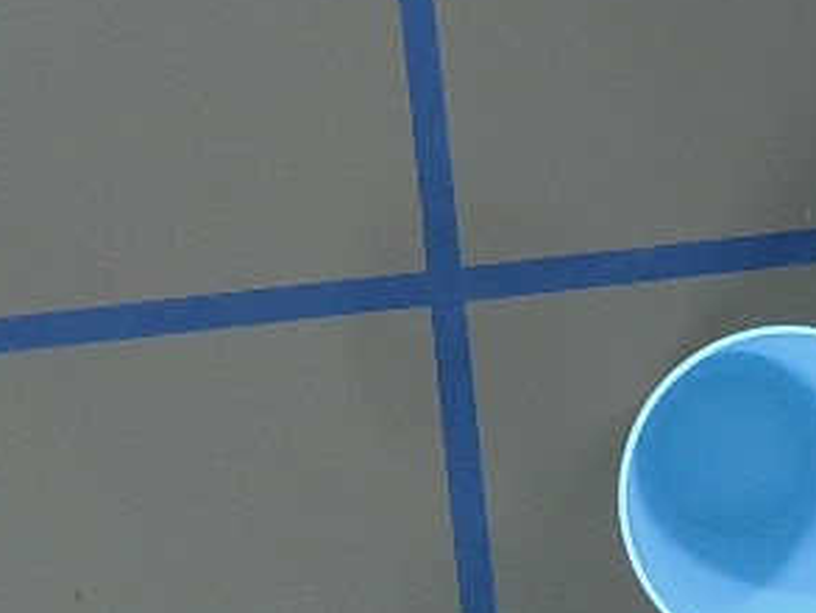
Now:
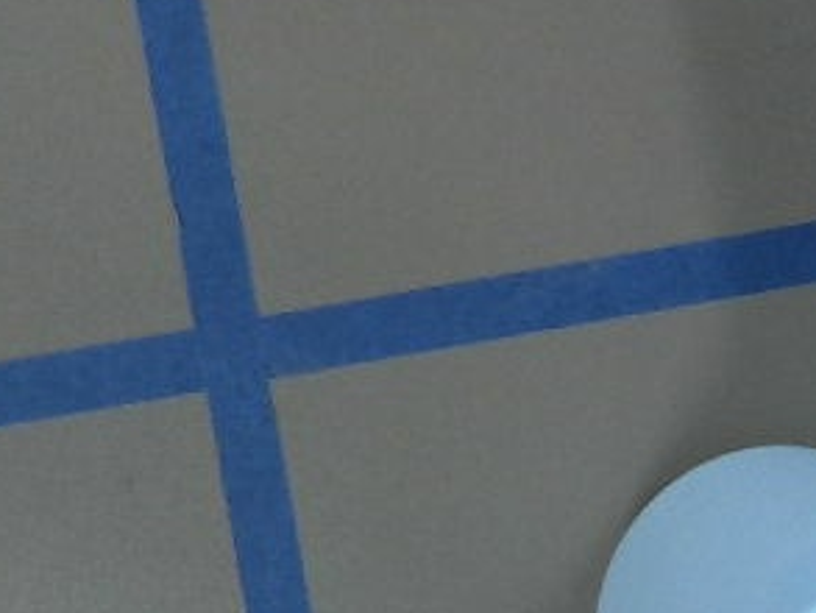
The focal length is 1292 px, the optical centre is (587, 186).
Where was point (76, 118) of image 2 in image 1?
[374, 154]
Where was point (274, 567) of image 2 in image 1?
[459, 407]
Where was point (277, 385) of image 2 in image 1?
[469, 307]
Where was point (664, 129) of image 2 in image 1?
[686, 179]
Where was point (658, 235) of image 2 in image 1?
[680, 236]
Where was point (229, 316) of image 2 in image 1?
[445, 264]
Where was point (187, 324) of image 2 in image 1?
[423, 267]
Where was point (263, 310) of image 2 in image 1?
[464, 263]
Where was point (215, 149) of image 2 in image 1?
[446, 175]
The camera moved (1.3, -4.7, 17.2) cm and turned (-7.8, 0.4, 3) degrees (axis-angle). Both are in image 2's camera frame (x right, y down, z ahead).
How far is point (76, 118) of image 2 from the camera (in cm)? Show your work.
Same point in image 1: (374, 154)
Lens distortion: small
With the camera's turn undone = (374, 154) rotated by (7.8, -0.4, -3) degrees = (356, -12)
Shift in x = 356 - 76 = 280 px
Pixels from centre = 356 - 587 = -231 px
Depth = (focal length * move right - pixels from centre * move ahead) / shift = (1292 * 1.3 - (-231) * 17.2) / 280 = (1679.6 - (-3973.2)) / 280 = 5652.8 / 280 = 20.2 cm
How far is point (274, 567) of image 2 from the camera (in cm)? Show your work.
Same point in image 1: (459, 407)
Lens distortion: small
With the camera's turn undone = (459, 407) rotated by (7.8, -0.4, -3) degrees = (459, 236)
Shift in y = 236 - 567 = -331 px
Pixels from centre = 236 - 186 = 50 px
Depth = (focal length * move down - pixels from centre * move ahead) / shift = (1292 * (-4.7) - 50 * 17.2) / (-331) = (-6072.4 - 860) / (-331) = -6932.4 / (-331) = 20.9 cm
